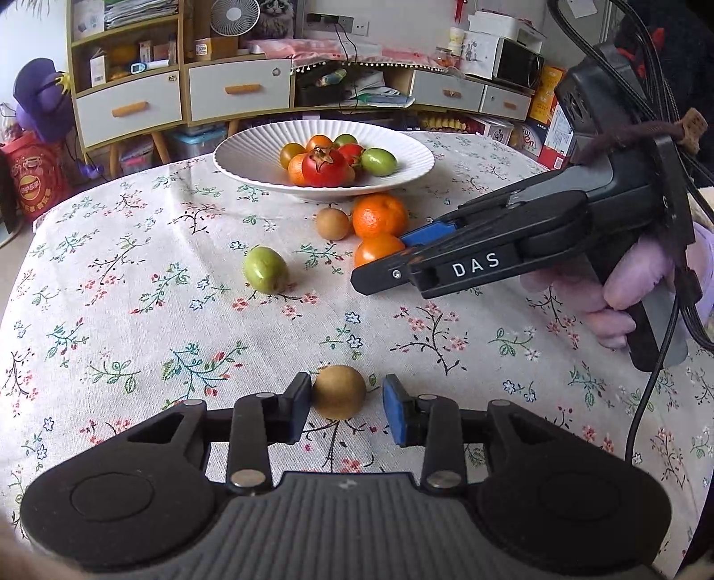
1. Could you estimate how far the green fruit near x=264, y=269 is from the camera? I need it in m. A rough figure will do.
Approx. 0.19 meters
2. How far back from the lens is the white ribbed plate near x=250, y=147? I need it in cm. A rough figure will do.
Approx. 30 centimeters
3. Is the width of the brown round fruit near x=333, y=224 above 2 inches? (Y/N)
N
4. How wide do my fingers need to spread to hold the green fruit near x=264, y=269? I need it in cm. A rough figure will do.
Approx. 3 centimeters
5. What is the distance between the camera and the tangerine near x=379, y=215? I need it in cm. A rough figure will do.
Approx. 23 centimeters
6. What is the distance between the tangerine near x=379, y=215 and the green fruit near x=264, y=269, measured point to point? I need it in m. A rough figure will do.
Approx. 0.09 meters
